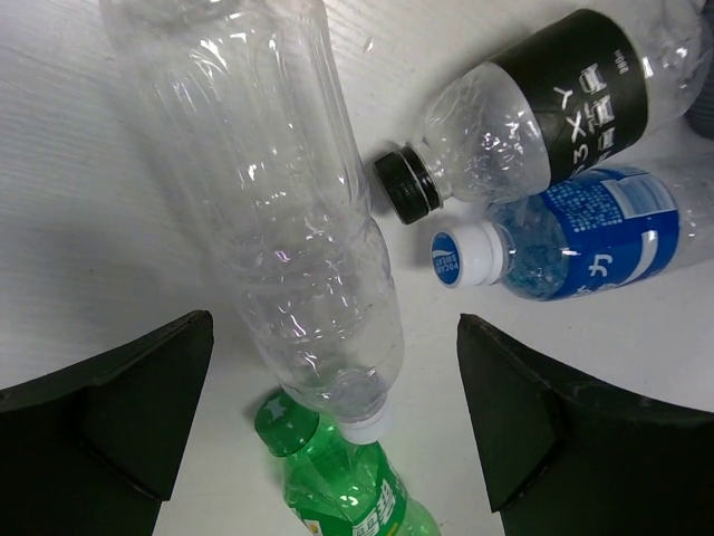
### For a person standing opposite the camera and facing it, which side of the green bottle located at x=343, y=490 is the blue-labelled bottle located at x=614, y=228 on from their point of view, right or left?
left

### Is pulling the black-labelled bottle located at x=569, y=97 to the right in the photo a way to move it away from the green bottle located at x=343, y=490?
yes

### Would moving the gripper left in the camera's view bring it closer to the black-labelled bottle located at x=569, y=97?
no

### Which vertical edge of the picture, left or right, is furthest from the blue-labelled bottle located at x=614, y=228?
left

